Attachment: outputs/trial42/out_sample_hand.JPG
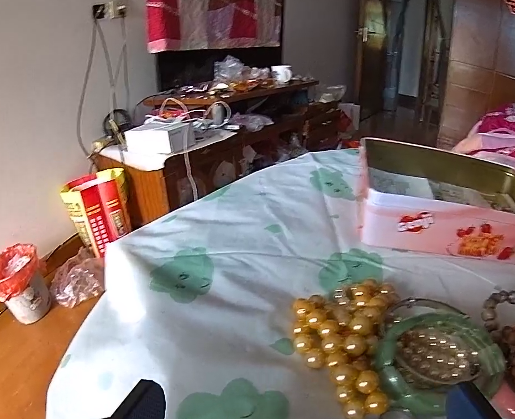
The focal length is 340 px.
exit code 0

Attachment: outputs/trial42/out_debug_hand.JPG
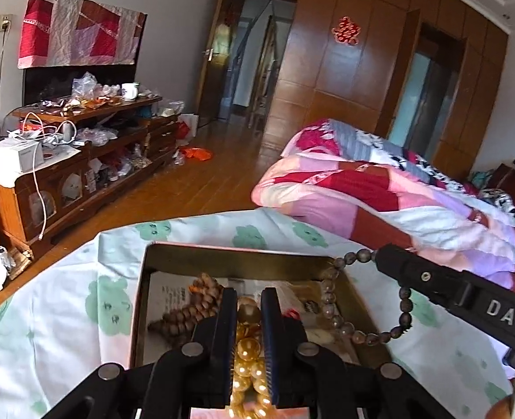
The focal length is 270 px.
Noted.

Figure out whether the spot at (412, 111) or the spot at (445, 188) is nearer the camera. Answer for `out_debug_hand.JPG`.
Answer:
The closer one is the spot at (445, 188).
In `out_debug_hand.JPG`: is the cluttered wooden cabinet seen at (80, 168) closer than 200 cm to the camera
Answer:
yes
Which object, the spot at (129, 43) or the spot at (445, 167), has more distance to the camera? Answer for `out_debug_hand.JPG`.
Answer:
Probably the spot at (445, 167).
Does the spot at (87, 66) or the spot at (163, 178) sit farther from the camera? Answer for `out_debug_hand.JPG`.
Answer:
I think the spot at (163, 178).
